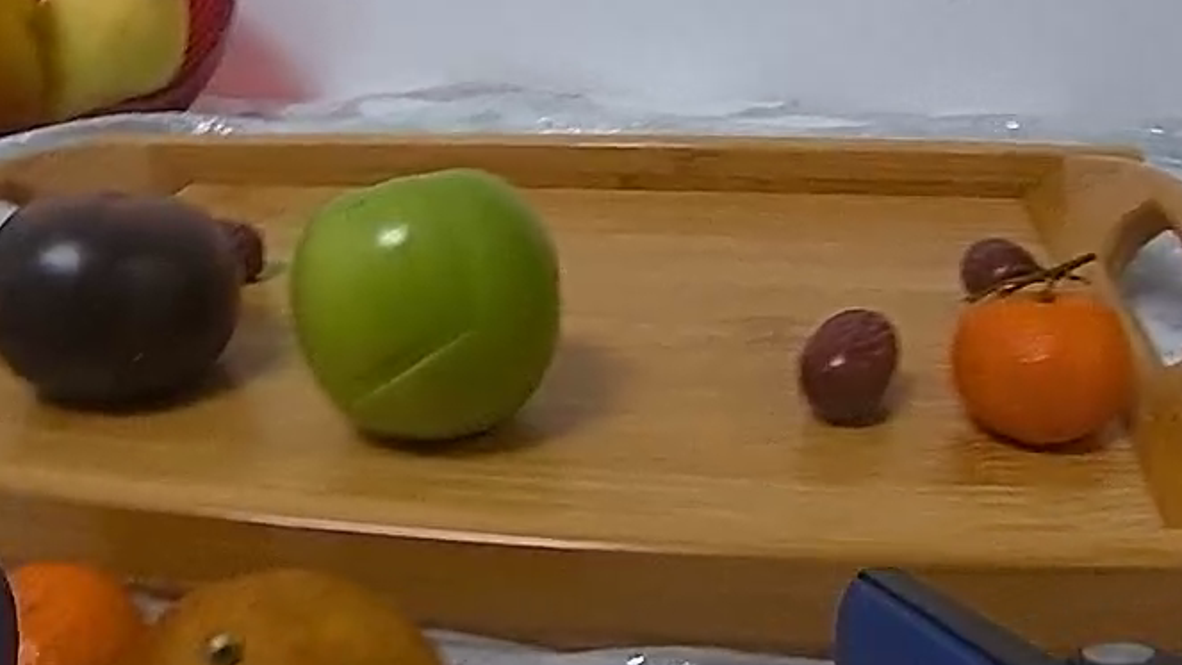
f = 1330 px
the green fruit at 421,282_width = 2.2 inches.
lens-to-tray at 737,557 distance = 8.2 inches.
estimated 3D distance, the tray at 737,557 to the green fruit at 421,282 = 3.5 inches.
